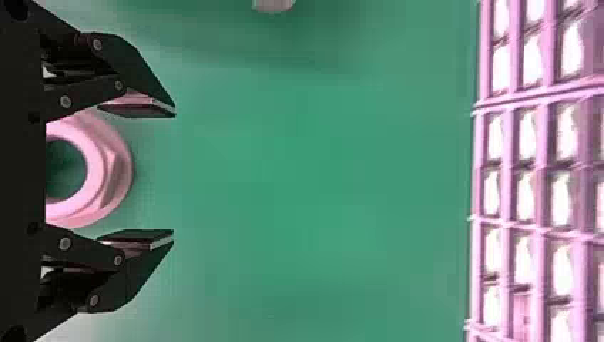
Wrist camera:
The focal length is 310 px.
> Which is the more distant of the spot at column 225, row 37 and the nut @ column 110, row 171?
The spot at column 225, row 37
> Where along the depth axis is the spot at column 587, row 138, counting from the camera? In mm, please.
335mm
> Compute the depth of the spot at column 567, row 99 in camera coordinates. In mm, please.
354mm
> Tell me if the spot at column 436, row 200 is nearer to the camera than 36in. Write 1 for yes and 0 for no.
1
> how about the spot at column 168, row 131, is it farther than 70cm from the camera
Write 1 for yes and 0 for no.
0
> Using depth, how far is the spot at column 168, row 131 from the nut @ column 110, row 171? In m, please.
0.063m
